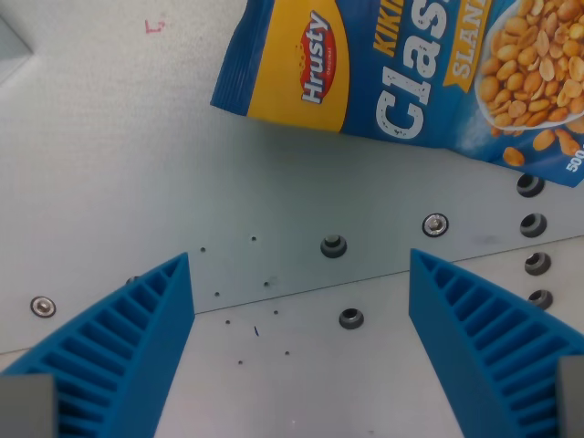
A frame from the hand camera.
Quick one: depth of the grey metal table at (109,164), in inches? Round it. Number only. 14
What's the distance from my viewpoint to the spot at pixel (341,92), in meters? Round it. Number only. 0.30
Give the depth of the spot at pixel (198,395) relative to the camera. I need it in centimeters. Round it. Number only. 42
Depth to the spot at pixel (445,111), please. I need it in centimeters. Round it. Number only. 31
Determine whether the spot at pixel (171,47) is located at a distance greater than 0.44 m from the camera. no
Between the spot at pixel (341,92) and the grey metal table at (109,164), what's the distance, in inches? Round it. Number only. 6
